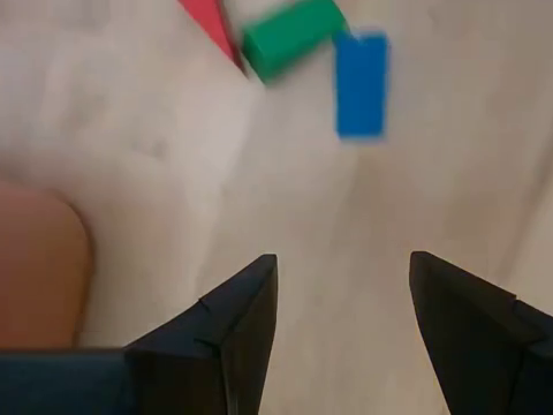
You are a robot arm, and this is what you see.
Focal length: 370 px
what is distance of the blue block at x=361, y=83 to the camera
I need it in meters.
0.223 meters
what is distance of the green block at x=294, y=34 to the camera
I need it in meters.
0.219 meters
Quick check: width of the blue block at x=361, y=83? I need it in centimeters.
3.1 centimeters
